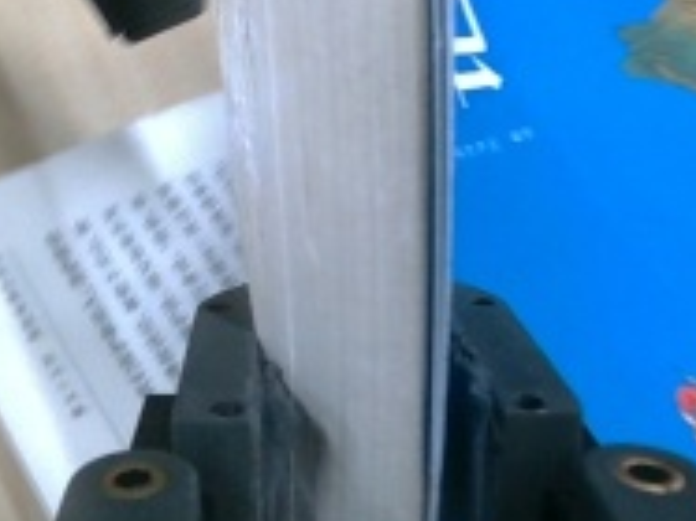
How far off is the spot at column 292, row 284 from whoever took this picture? 3.3 in.
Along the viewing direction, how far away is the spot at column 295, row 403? 3.4 in.
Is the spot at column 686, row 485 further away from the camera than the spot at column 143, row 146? No.
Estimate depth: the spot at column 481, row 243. 7.6 in.
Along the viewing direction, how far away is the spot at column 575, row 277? 7.6 in.
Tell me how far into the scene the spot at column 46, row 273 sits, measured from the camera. 6.7 in.
